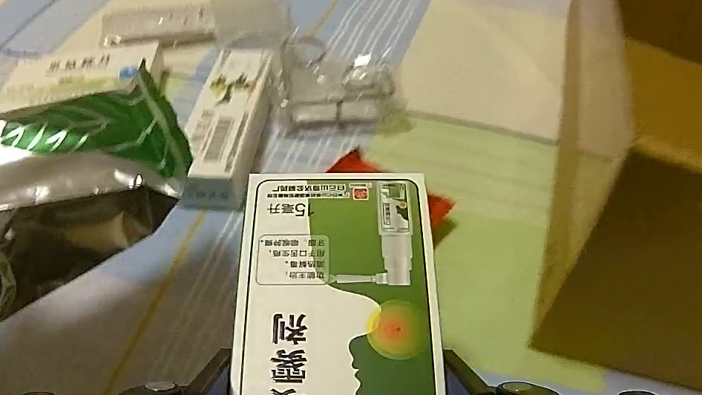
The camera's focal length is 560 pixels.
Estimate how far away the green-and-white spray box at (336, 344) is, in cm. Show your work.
Actual size ≈ 4.8 cm
Opposite edges: (234, 341), (441, 348)
Size in the image = √((441 - 234)² + (348 - 341)²) = 207 px
Depth = focal length · actual size / size in the image = 560 · 4.8 / 207 = 13.0 cm
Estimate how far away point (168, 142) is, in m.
0.18
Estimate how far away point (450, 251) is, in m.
0.29
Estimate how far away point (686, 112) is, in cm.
36.5
